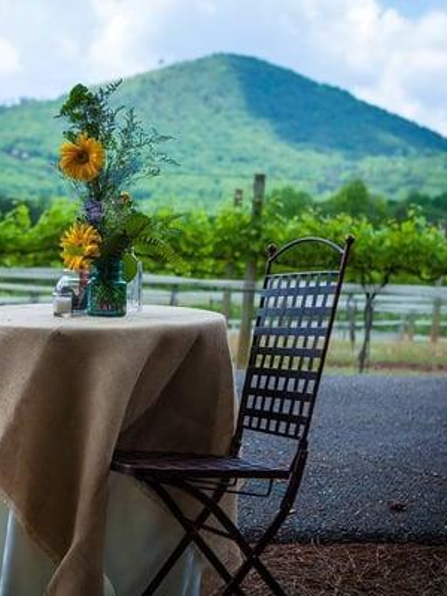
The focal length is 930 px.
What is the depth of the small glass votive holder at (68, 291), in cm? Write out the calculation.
Opposite edges: (68, 271), (68, 314)
True size: about 13.4 cm
Size in pixels = 314 - 271 = 43 px
Distance = focal length * true size / size in pixels = 930 * 13.4 / 43 = 289.8 cm
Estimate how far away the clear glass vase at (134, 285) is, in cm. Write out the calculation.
Opposite edges: (135, 258), (133, 312)
True size: about 17.7 cm
Size in pixels = sqrt((135 - 133)^2 + (312 - 258)^2) = 54 px
Distance = focal length * true size / size in pixels = 930 * 17.7 / 54 = 304.8 cm
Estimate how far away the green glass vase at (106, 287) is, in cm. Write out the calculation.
Opposite edges: (106, 258), (106, 316)
True size: about 17.8 cm
Size in pixels = 316 - 258 = 58 px
Distance = focal length * true size / size in pixels = 930 * 17.8 / 58 = 285.4 cm
